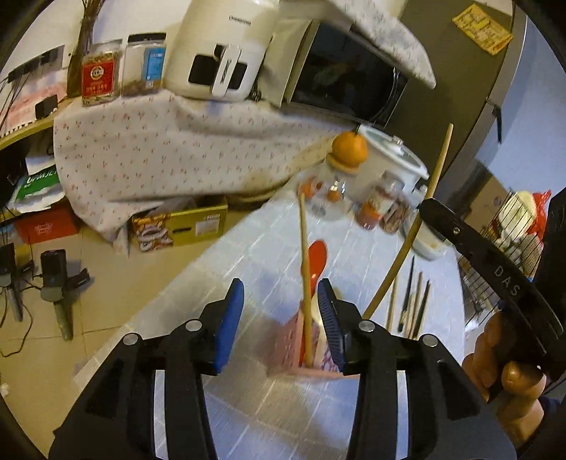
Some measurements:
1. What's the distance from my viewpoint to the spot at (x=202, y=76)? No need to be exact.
~15 inches
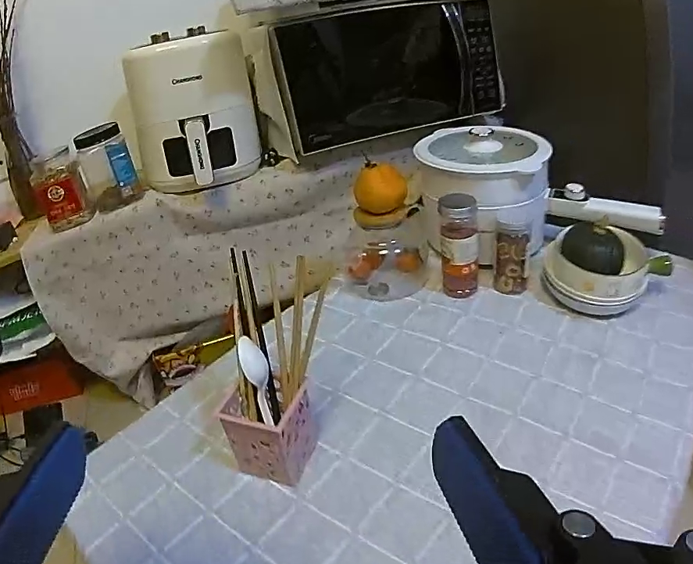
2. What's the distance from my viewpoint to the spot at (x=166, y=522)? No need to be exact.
~18 inches
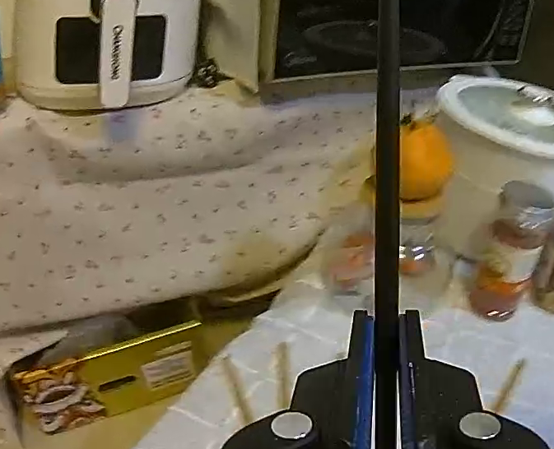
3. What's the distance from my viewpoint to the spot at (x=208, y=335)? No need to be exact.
~29 inches
